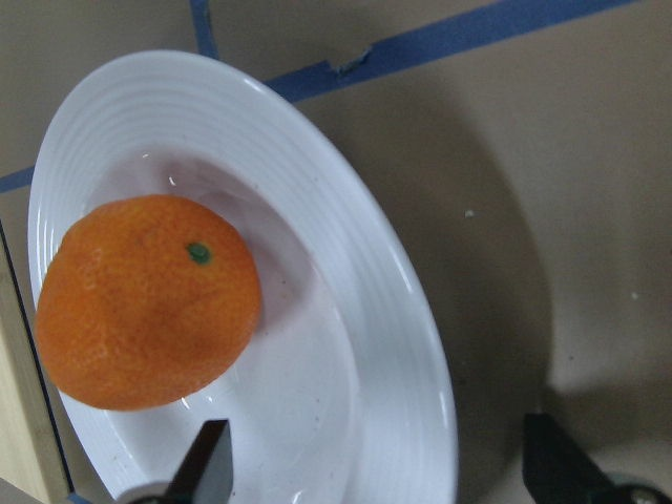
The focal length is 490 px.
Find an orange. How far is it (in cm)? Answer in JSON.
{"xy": [150, 301], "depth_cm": 14.1}
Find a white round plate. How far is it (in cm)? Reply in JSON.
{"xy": [334, 399], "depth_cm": 17.6}
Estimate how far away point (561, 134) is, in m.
0.123
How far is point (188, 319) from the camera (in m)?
0.145
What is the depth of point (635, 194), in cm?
11.7
